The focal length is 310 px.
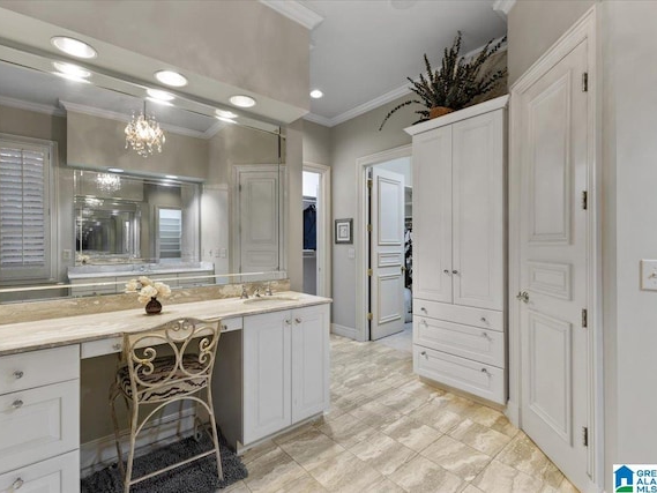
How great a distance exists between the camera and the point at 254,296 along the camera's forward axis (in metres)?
2.35

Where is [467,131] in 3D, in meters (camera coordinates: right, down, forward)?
(1.08, -0.90, 2.49)

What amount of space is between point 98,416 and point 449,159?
297cm

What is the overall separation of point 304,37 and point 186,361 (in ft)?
7.95

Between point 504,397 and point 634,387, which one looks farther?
point 504,397

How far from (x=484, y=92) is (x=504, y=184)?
3.20ft

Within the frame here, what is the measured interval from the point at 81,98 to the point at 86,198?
56 centimetres

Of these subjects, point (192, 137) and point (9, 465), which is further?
point (192, 137)

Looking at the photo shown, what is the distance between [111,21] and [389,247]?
3.54 meters

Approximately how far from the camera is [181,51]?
1.78 meters

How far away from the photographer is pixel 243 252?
2.42 m

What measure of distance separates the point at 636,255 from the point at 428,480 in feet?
4.80

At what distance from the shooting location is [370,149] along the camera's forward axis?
3873 mm

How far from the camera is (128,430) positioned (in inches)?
72.2

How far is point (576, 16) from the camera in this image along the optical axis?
5.44 ft

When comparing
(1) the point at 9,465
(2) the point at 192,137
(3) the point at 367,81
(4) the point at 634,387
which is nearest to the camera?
(1) the point at 9,465

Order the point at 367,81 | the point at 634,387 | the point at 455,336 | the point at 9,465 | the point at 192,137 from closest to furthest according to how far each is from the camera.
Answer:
the point at 9,465
the point at 634,387
the point at 192,137
the point at 455,336
the point at 367,81

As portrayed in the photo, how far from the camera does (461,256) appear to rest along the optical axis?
253 cm

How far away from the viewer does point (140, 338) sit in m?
1.38

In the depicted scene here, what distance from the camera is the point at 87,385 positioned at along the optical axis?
5.60 ft

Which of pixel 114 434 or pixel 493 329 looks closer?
pixel 114 434

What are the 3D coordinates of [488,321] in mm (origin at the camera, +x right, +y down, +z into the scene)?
(1187, 557, 2377)

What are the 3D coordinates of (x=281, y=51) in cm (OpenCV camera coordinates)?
(-35, -141, 226)
